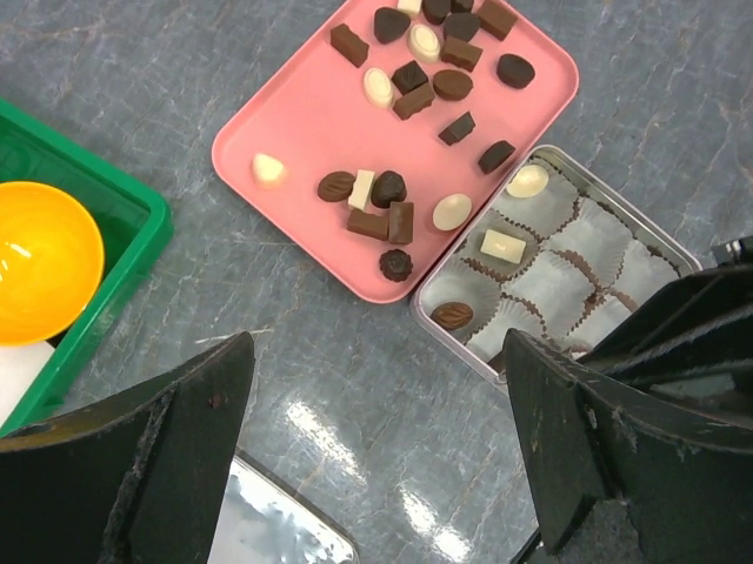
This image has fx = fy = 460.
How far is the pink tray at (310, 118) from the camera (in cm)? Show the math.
Real size ≈ 22.0 cm
Edge pixels: (307, 42), (489, 197)
Apparent size = √((489 − 307)² + (197 − 42)²) = 239 px
Depth = focal length × real size / apparent size = 460 × 22.0 / 239 = 42.3 cm
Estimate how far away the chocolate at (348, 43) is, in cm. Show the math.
Real size ≈ 4.0 cm
Edge pixels: (332, 28), (365, 60)
Apparent size = √((365 − 332)² + (60 − 28)²) = 46 px
Depth = focal length × real size / apparent size = 460 × 4.0 / 46 = 40.0 cm
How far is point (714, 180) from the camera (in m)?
0.448
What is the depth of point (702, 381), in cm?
14.9
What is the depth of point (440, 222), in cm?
40.5
